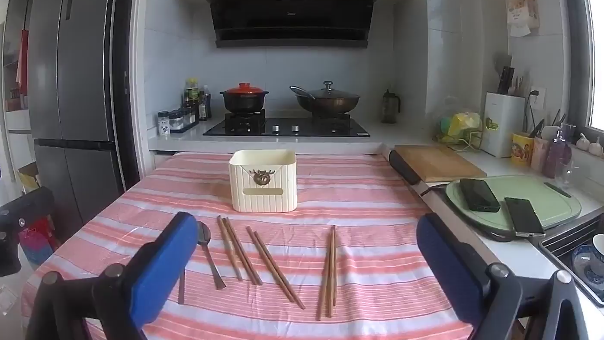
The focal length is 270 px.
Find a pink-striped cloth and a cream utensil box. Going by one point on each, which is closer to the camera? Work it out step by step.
Pink-striped cloth: at (393, 334), depth ≈ 27.8 cm
Cream utensil box: at (261, 176), depth ≈ 61.0 cm
Compare the depths: 27.8 < 61.0
Closer: pink-striped cloth
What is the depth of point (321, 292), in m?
0.376
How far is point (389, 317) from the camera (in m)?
0.312
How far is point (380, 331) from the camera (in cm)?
28.7
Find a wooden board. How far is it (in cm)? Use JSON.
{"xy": [434, 164], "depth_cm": 74.9}
